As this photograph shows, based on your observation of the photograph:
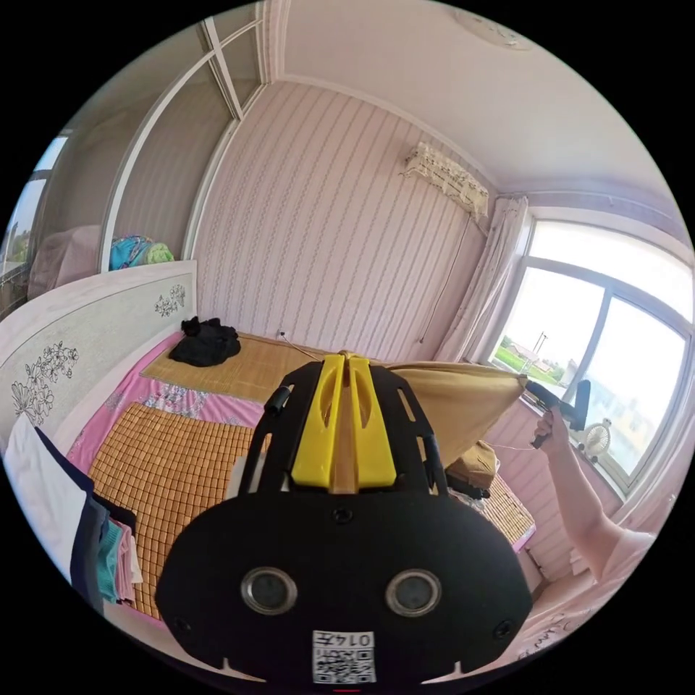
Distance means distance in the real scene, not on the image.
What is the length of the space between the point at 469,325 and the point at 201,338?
2403 mm

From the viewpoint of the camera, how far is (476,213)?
153.9cm

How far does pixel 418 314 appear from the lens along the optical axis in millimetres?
2016

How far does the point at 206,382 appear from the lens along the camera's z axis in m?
0.954

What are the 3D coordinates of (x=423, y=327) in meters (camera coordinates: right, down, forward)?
(0.794, -0.296, 2.100)

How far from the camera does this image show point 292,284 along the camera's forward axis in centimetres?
160.2

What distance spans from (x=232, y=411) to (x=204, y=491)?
0.433 m

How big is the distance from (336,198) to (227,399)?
1.635 m

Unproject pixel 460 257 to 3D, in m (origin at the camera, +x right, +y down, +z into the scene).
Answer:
(1.157, -1.028, 1.823)

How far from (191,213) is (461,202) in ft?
7.924

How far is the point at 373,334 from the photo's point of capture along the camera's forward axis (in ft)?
6.544

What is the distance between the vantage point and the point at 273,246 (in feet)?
4.673

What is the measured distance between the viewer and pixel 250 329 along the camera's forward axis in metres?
1.664

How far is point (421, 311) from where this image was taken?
2.010m

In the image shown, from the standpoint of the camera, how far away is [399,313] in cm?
196.0

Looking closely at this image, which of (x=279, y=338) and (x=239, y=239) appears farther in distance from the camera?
(x=279, y=338)

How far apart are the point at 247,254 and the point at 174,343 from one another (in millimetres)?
877

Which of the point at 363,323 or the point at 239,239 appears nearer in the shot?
the point at 239,239

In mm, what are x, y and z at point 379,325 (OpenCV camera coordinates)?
(289, -290, 1965)

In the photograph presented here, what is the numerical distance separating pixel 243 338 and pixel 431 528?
1.740 meters

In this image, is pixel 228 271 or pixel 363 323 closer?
pixel 228 271
